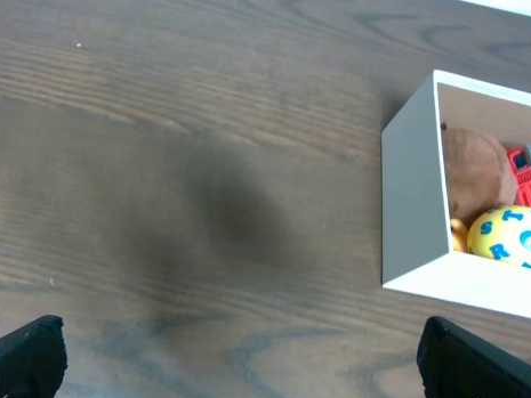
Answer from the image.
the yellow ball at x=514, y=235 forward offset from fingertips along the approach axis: 17.3 centimetres.
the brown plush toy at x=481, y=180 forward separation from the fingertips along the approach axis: 22.8 centimetres.
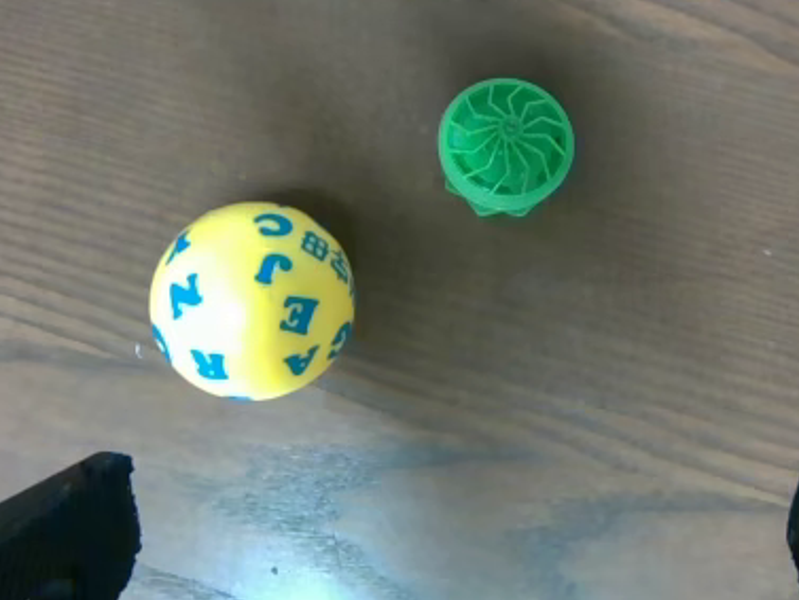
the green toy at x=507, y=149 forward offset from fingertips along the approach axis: 17.6 centimetres.
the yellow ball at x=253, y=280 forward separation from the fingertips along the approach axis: 10.8 centimetres.
